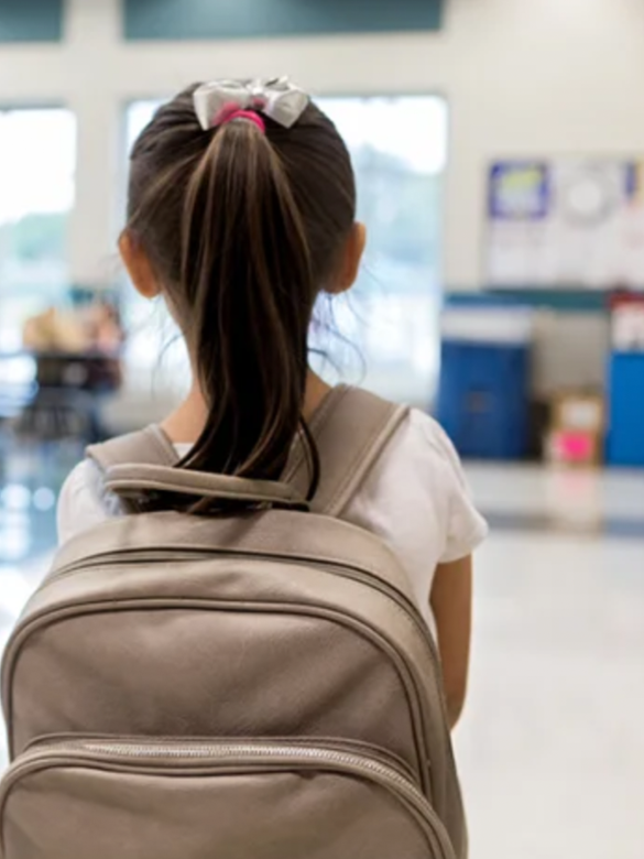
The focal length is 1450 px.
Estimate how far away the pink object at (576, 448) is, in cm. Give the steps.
Edges: (547, 445), (598, 448)
Actual size ~ 33.8 cm
Size in the image = sqrt((598 - 547)**2 + (448 - 445)**2) = 51 px
Distance = focal length * actual size / size in the image = 1450 * 33.8 / 51 = 961.0 cm
